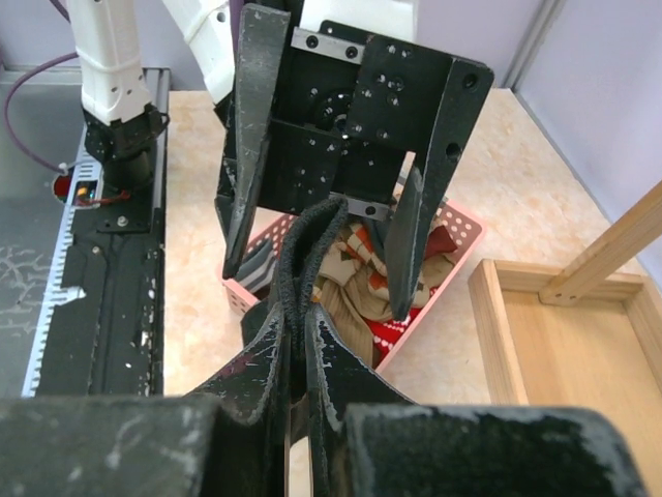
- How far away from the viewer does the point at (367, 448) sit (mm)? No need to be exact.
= 32
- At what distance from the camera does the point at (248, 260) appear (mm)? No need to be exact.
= 513
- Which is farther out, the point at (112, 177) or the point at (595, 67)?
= point at (595, 67)
